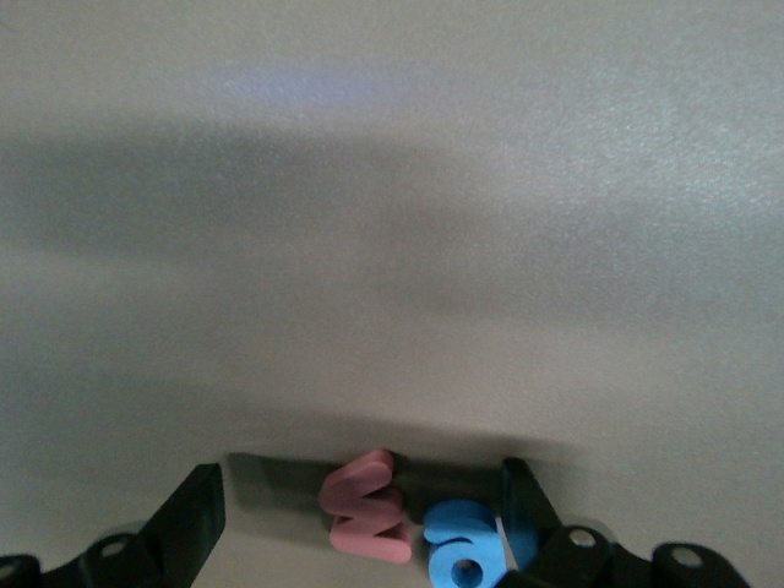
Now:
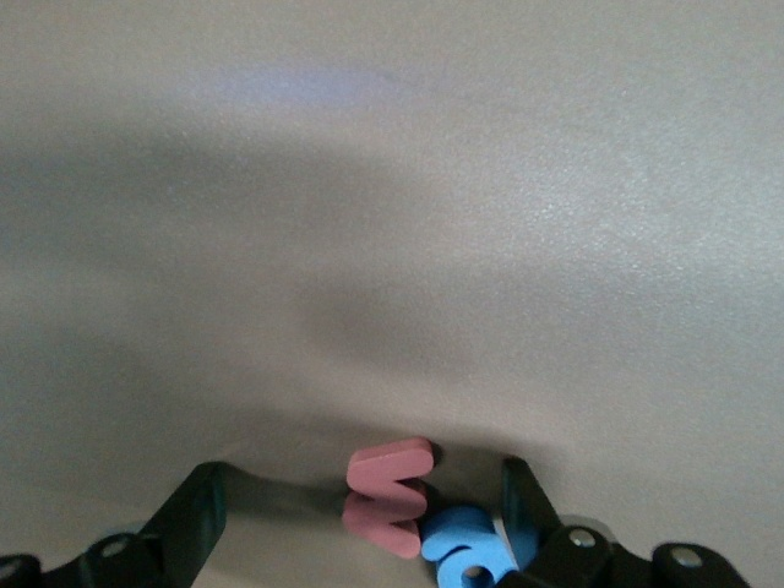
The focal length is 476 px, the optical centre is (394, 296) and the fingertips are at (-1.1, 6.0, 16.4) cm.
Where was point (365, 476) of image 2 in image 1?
[336, 494]
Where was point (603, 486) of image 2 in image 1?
[612, 485]
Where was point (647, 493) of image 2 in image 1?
[661, 490]
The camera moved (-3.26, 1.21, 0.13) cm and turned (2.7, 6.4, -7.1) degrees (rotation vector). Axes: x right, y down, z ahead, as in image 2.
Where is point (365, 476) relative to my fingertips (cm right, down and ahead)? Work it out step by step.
In image 1: (336, 494)
Lens distortion: small
Without the rotation = (336, 494) rotated by (-2.7, -6.4, 7.1) degrees = (253, 513)
Parallax in x = 253 - 365 = -112 px
Pixels from centre = 253 - 394 = -141 px
Depth = (focal length × move right - pixels from centre × move ahead) / parallax = (476 × (-3.26) - (-141) × 0.13) / (-112) = (-1551.76 - (-18.33)) / (-112) = -1533.43 / (-112) = 13.7 cm
Right of the camera = (x - centre x) × depth / focal length = (365 - 394) × 13.7 / 476 = -0.8 cm
Down from the camera = (y - centre y) × depth / focal length = (476 - 296) × 13.7 / 476 = 5.2 cm
Offset = (right, down, depth) - fingertips = (-0.8, 5.2, 13.7) - (-1.1, 6.0, 16.4) = (0.3, -0.8, -2.7) cm
Between the fingers? maybe
